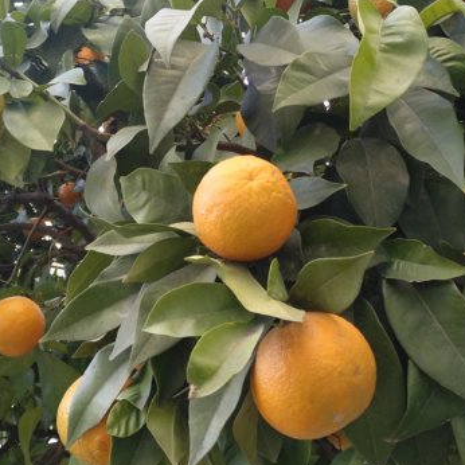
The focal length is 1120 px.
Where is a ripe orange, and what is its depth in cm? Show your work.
Pixel: (313, 376)
Opposite edges: (265, 419), (360, 333)
Span in the image = sqrt((360 - 265)^2 + (419 - 333)^2) = 128 px
Real span: about 7.2 cm
Depth = focal length * real span / span in the image = 1120 * 7.2 / 128 = 63.0 cm
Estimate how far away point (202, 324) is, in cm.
63.7
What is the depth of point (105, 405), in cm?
68.9
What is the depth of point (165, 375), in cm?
68.9
